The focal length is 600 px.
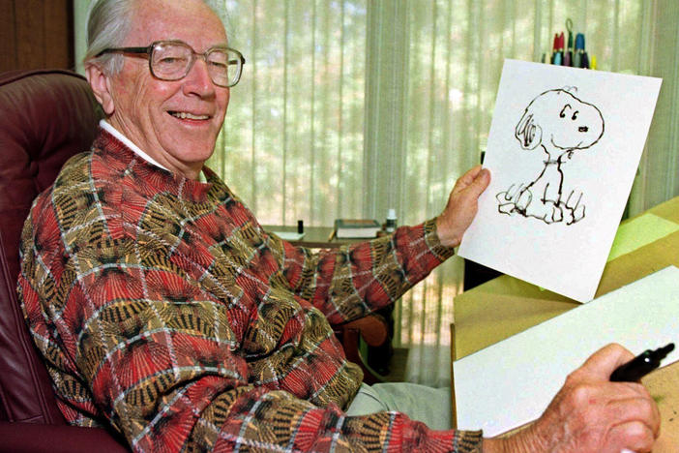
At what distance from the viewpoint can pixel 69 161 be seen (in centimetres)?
102

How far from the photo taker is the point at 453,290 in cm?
283

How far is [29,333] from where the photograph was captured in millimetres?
912

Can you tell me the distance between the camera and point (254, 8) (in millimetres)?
2699

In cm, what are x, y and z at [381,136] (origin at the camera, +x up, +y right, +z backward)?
(41, 19, -275)

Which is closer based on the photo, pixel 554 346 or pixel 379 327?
pixel 554 346

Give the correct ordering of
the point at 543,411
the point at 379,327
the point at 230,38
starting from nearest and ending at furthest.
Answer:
1. the point at 543,411
2. the point at 230,38
3. the point at 379,327

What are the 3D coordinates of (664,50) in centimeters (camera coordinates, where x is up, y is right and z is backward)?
(74, 138, -256)

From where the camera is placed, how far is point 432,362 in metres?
2.83

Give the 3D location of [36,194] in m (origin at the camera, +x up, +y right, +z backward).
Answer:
(0.05, -0.51, -1.02)

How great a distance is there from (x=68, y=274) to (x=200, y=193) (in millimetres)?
344

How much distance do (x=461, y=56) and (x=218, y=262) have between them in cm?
204

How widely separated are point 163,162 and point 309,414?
22.9 inches

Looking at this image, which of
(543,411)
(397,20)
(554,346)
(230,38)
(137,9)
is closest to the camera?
(543,411)

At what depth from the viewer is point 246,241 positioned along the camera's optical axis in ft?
3.82

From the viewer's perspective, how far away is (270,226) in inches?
108

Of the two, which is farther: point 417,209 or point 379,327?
point 417,209

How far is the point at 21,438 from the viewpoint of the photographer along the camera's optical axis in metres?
0.81

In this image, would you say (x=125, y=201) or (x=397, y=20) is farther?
(x=397, y=20)

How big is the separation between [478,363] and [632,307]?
0.70 ft

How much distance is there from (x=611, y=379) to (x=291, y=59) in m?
2.36

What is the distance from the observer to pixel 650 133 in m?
2.64

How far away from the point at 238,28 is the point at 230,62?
1657 millimetres
